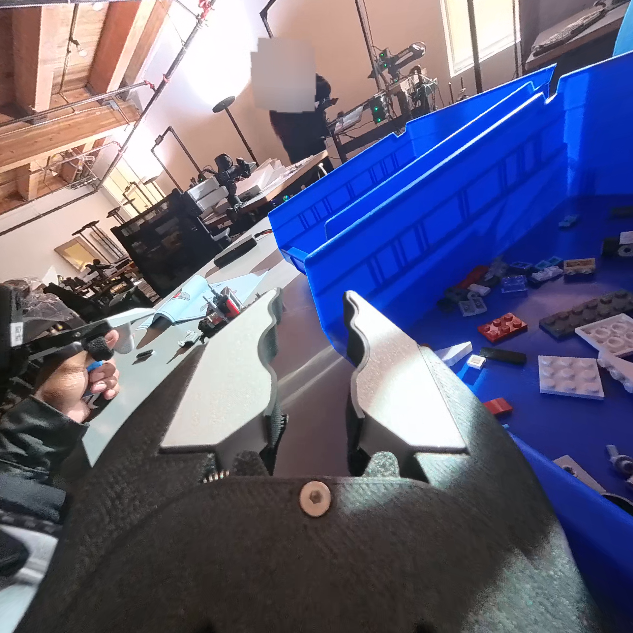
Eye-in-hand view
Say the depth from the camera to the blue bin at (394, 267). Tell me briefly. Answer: The camera is 20.4 cm from the blue bin at (394, 267).
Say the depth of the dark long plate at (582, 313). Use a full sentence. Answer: The camera is 16.5 cm from the dark long plate at (582, 313).
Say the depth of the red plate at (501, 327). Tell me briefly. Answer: The camera is 18.2 cm from the red plate at (501, 327).
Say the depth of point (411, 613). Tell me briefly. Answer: The camera is 3.9 cm from point (411, 613).
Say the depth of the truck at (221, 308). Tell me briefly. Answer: The camera is 36.2 cm from the truck at (221, 308).
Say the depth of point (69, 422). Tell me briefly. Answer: The camera is 34.8 cm from point (69, 422).
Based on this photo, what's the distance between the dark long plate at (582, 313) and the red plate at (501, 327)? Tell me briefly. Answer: roughly 4.3 cm
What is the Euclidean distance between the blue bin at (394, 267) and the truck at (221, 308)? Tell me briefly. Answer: Close to 24.8 cm.
